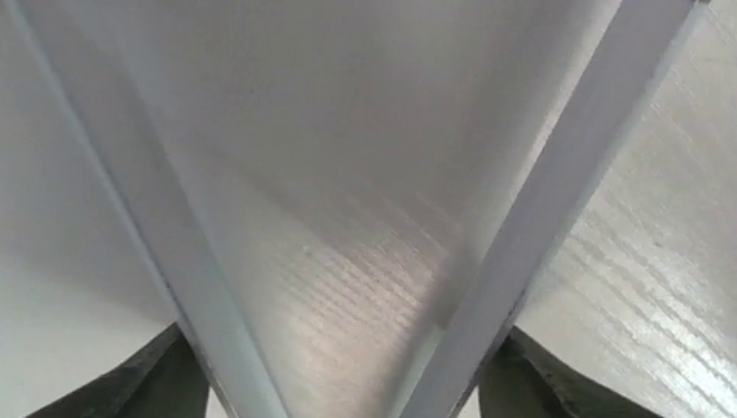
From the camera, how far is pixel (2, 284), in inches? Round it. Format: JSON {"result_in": 6}
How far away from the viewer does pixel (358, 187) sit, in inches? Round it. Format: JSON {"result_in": 5}
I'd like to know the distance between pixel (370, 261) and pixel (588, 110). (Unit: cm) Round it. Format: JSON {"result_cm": 5}
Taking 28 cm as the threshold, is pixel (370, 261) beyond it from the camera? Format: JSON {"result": false}
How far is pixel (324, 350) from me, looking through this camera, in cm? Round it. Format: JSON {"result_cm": 15}
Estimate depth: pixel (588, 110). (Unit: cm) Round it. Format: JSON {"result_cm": 13}
